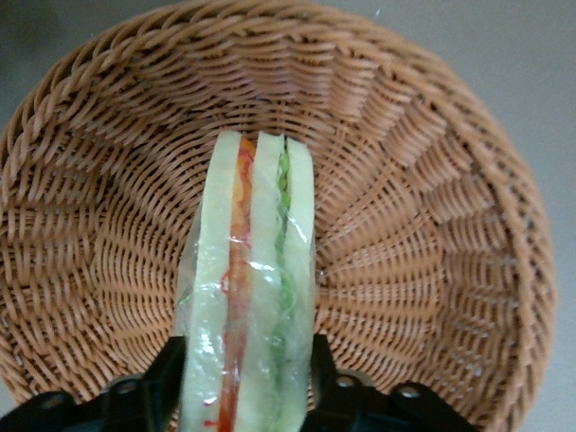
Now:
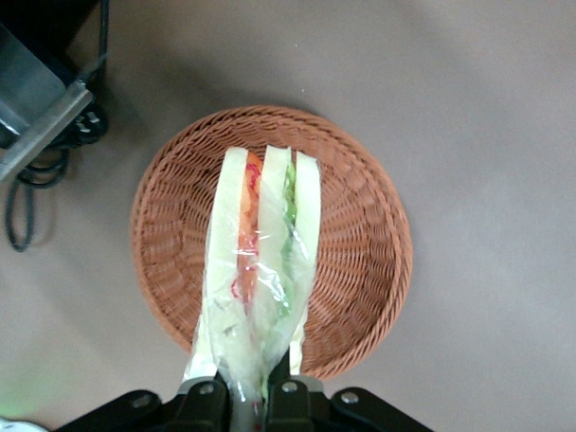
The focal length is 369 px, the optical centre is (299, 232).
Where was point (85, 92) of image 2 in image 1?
out of view
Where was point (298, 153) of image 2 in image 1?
moved
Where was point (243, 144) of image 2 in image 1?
[246, 89]
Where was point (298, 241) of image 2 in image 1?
moved
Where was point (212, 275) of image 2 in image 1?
moved
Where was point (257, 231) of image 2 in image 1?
moved
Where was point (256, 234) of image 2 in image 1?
moved
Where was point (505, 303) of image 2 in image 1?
out of view
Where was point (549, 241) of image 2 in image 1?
out of view
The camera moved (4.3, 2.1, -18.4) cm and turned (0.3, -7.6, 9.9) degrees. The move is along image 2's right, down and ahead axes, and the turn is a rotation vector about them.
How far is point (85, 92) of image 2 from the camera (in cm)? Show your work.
Match in image 1: out of view, so can't triangulate
Depth ~ 34.0 cm
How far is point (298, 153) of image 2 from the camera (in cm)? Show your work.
Match in image 1: it moved, so can't triangulate
Depth ~ 18.1 cm
